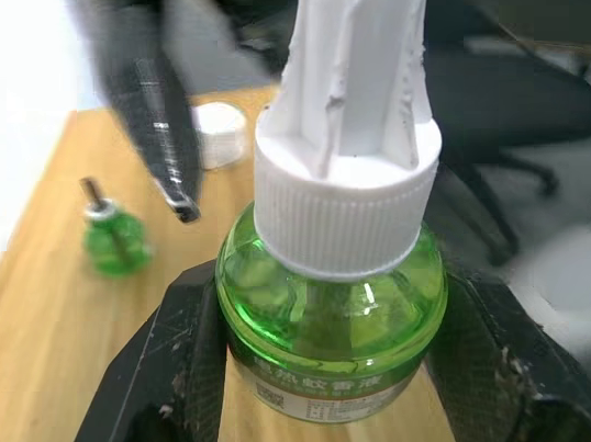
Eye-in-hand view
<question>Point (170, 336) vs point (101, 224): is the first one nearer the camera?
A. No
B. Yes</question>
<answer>B</answer>
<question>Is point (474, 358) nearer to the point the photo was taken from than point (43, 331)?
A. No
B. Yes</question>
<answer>B</answer>
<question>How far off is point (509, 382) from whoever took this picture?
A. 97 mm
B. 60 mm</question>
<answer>B</answer>
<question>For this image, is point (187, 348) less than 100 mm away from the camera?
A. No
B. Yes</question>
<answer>B</answer>
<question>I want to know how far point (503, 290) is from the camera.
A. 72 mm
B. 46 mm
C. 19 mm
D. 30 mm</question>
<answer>A</answer>
